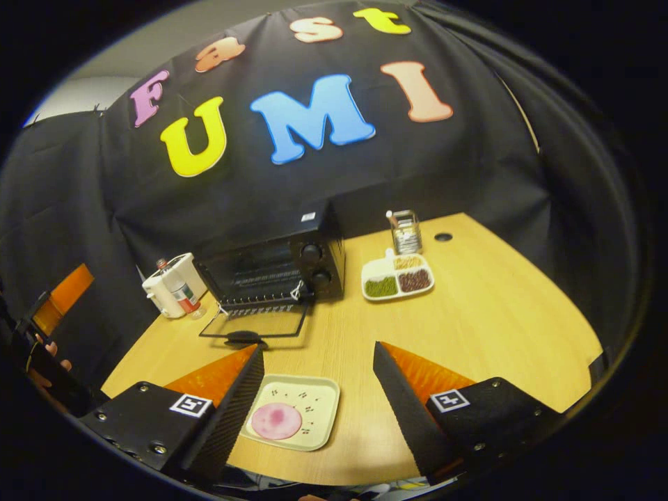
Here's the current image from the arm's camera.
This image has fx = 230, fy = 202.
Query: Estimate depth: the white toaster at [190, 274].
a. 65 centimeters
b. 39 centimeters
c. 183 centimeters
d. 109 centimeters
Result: a
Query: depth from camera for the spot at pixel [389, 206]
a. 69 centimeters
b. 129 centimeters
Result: a
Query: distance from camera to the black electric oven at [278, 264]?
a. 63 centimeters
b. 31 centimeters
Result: a
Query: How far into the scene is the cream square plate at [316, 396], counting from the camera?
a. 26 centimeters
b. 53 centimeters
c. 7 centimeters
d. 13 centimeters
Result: a
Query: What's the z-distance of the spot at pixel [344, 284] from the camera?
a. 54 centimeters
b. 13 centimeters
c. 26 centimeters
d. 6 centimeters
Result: a
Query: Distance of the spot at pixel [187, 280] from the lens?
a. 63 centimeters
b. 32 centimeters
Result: a
